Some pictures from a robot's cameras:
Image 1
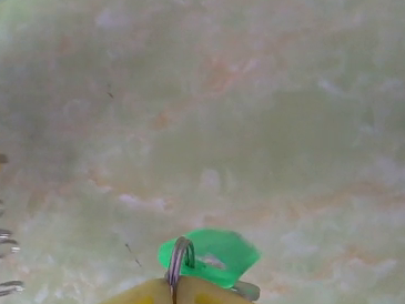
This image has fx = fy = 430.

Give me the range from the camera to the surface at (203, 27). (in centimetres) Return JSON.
{"answer_cm": 29.9}
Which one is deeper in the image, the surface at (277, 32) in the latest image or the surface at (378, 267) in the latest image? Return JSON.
{"answer": "surface at (277, 32) in the latest image"}
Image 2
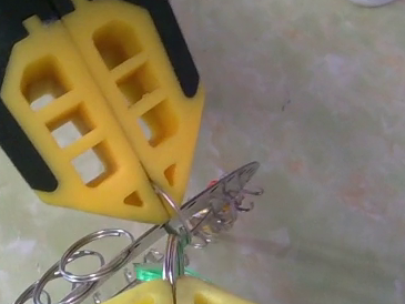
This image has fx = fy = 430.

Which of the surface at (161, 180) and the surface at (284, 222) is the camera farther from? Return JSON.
{"answer": "surface at (284, 222)"}
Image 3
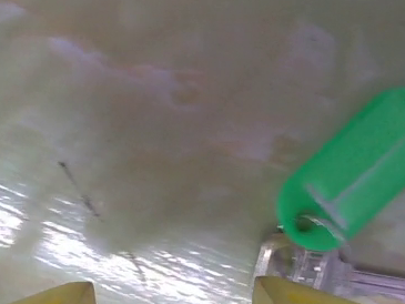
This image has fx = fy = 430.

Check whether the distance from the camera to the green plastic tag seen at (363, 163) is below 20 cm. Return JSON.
{"answer": true}
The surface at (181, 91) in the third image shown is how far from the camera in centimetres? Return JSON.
{"answer_cm": 11.1}
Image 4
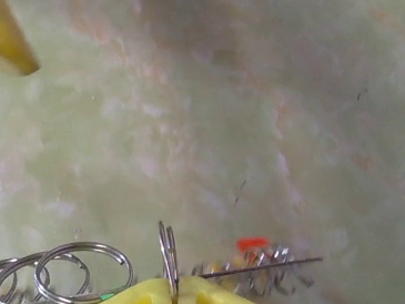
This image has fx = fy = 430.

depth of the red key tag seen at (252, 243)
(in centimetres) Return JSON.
{"answer_cm": 27.4}
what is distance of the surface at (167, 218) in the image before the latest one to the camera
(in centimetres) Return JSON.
{"answer_cm": 11.9}
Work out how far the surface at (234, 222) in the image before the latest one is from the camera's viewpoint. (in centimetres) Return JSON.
{"answer_cm": 11.9}
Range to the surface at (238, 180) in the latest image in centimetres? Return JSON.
{"answer_cm": 28.4}
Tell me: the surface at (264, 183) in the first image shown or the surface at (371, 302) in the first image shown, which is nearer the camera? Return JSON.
{"answer": "surface at (371, 302) in the first image shown"}
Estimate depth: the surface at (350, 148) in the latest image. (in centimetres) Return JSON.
{"answer_cm": 30.6}
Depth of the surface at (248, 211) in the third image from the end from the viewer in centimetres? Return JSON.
{"answer_cm": 31.4}
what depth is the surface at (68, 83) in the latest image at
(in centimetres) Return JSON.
{"answer_cm": 27.8}
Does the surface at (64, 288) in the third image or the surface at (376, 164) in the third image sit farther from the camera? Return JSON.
{"answer": "surface at (376, 164) in the third image"}
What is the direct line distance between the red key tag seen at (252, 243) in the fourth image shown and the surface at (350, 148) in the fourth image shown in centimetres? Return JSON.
{"answer_cm": 9.7}
